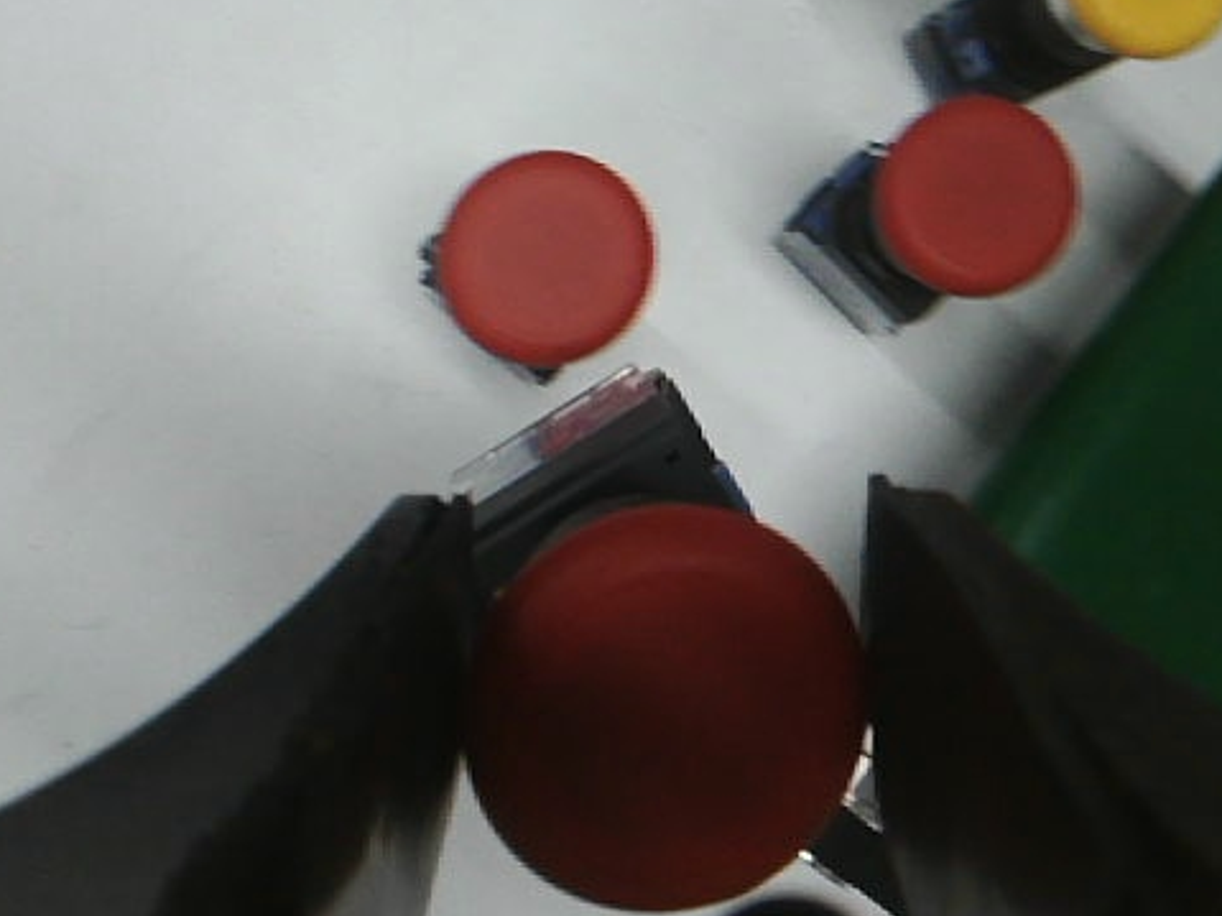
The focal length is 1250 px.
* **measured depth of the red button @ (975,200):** 22.8 centimetres
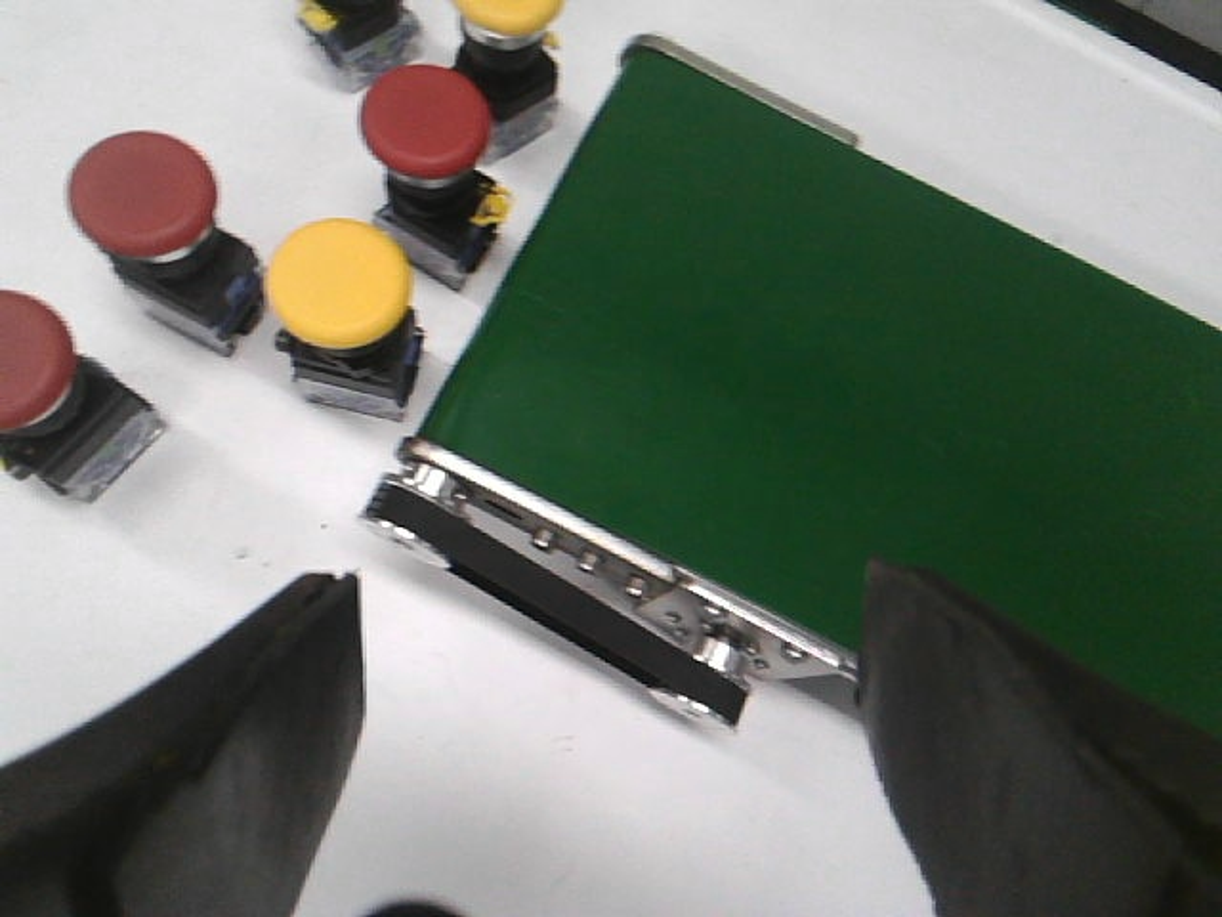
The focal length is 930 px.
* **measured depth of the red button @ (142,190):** 25.3 centimetres
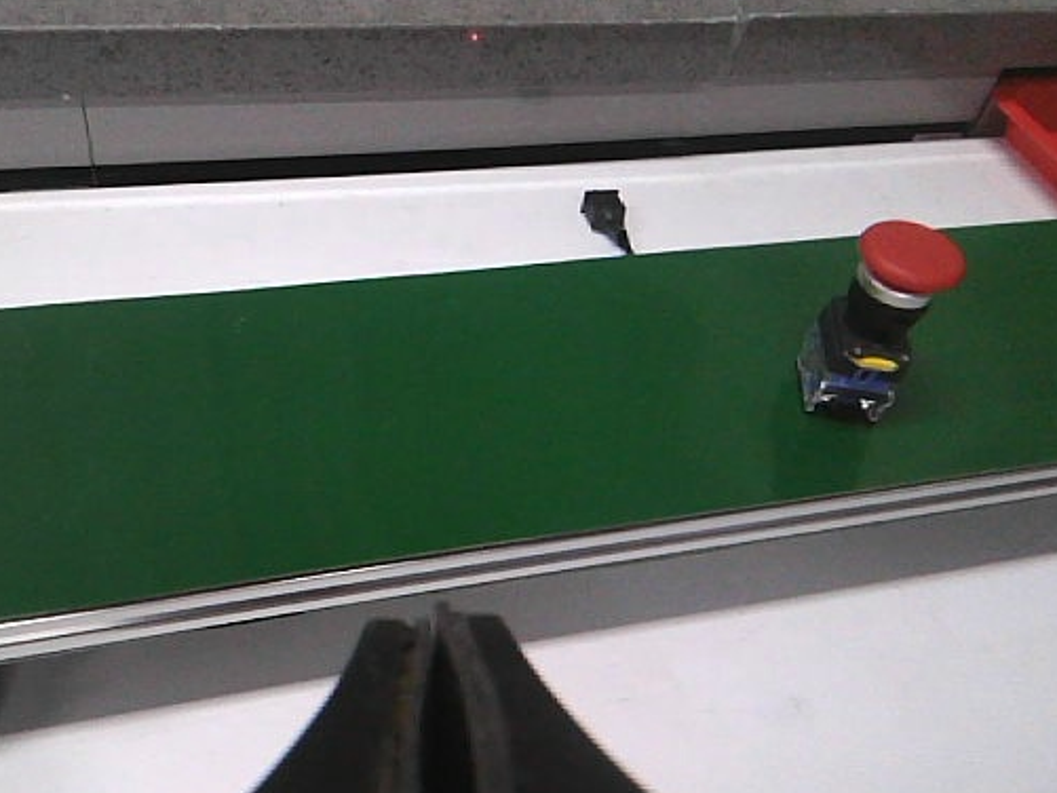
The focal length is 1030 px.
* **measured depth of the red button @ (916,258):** 37.2 centimetres
